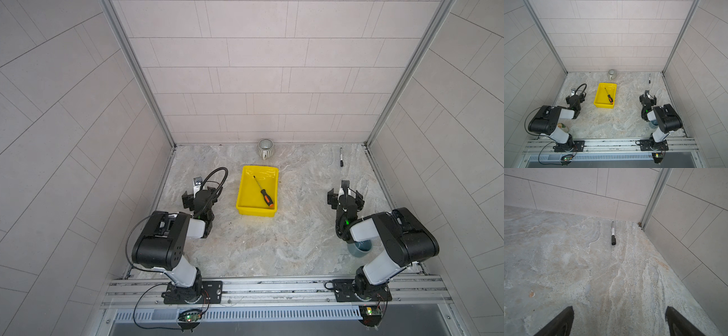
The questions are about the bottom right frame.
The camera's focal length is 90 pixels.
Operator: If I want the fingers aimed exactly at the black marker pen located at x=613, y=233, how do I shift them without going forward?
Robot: 2.0 centimeters left / 0.4 centimeters up
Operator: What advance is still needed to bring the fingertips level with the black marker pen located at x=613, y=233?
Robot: 26.5 centimeters
